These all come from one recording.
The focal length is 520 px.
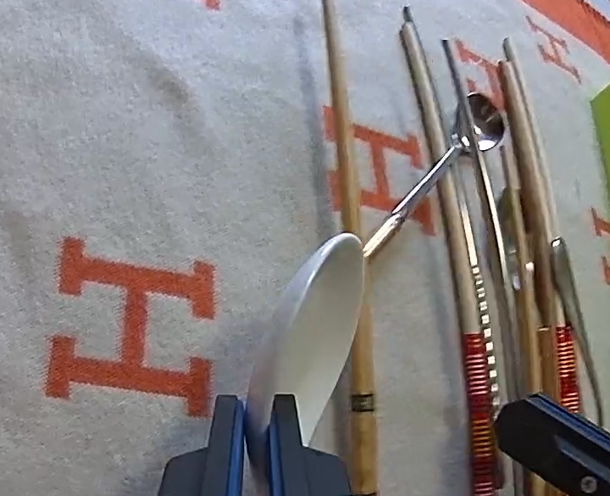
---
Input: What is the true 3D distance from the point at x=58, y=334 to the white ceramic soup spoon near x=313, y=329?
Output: About 0.068 m.
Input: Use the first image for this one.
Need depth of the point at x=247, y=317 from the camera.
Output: Approximately 0.154 m.
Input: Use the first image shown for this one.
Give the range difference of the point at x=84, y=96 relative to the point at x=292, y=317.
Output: 0.039 m more distance.
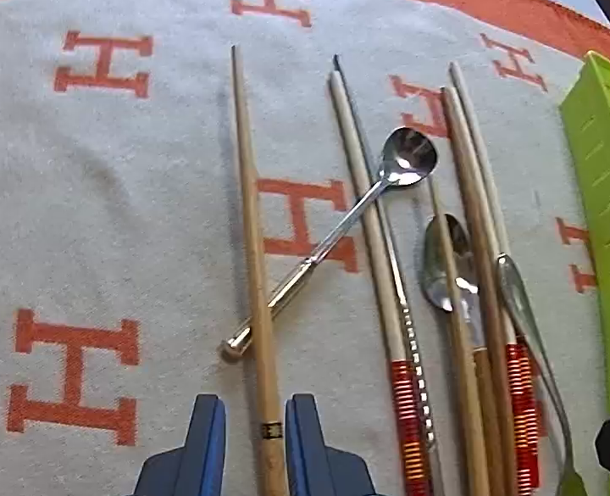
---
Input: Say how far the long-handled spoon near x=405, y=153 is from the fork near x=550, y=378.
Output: Estimated: 0.124 m.
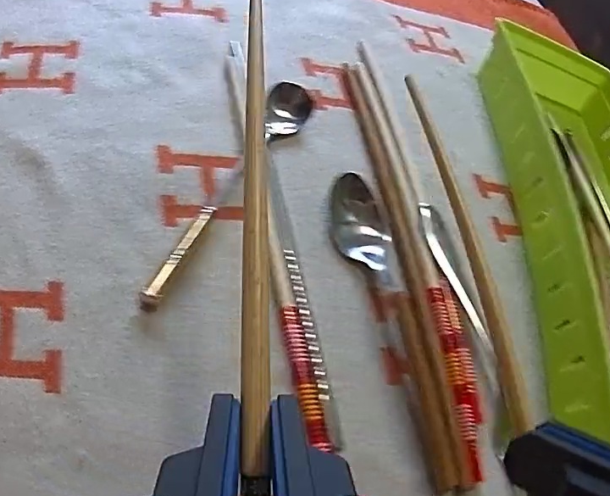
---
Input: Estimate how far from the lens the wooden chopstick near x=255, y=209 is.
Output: About 0.154 m from the camera.
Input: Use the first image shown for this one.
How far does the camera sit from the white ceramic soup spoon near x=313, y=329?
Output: It's 0.126 m away.
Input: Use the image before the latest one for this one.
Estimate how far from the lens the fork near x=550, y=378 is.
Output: I'd estimate 0.211 m.
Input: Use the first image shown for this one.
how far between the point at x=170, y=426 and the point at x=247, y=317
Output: Around 0.040 m.
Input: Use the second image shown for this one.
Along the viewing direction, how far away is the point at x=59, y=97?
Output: About 0.211 m from the camera.
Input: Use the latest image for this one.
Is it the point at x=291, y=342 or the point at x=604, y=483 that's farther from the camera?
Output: That's the point at x=291, y=342.
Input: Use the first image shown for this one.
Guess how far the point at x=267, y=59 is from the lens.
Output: Roughly 0.192 m.
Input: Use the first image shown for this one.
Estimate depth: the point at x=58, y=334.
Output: I'd say 0.127 m.
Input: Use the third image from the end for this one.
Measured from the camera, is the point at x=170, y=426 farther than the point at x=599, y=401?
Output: Nope
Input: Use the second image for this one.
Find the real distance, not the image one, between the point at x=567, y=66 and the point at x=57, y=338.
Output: ~0.392 m
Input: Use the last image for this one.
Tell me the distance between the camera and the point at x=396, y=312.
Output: Close to 0.228 m.
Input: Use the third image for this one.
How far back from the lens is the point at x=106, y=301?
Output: Approximately 0.191 m.
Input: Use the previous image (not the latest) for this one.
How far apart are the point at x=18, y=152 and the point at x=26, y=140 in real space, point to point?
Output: I get 0.007 m.
